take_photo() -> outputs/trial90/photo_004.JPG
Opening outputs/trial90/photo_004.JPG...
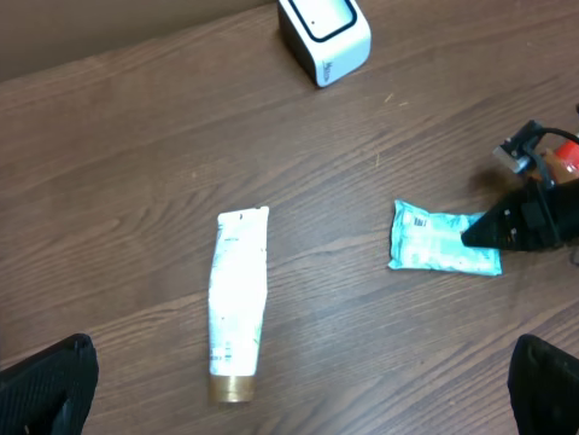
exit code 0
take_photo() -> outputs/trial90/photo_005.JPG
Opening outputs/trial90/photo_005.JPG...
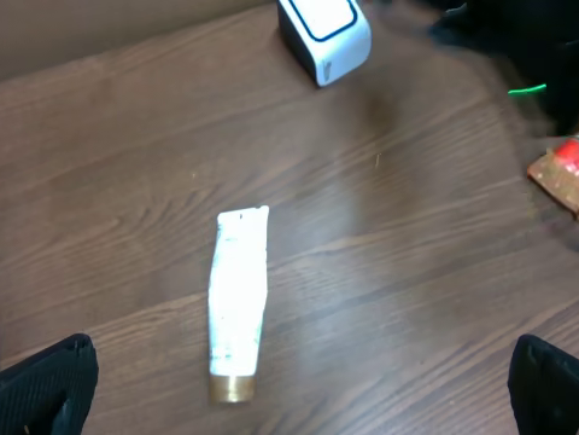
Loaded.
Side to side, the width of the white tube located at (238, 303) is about 6 centimetres.
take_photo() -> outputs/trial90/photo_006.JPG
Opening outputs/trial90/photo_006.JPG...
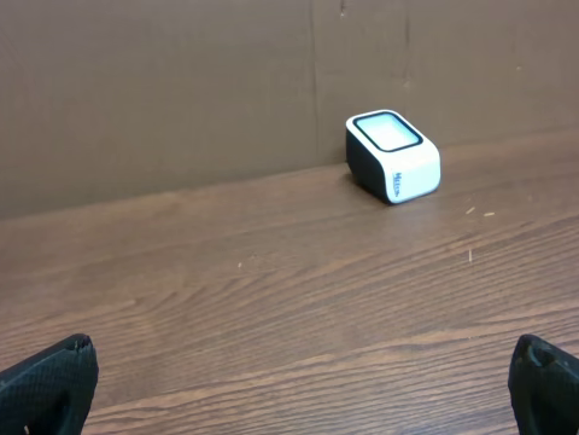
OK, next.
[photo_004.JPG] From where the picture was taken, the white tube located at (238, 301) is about 44 centimetres away.
